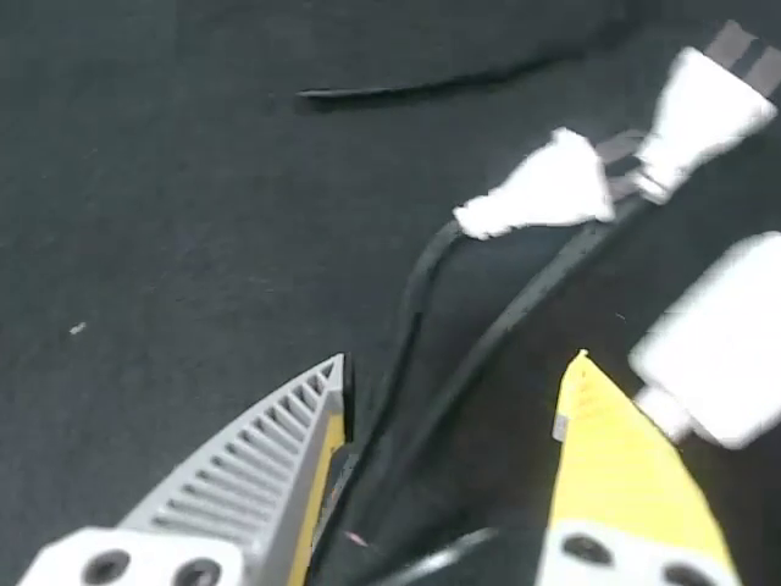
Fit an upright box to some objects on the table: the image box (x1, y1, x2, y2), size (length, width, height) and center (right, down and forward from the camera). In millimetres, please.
1. white power plug: [454, 128, 614, 239]; [39, 27, 19]; [42, -24, 161] mm

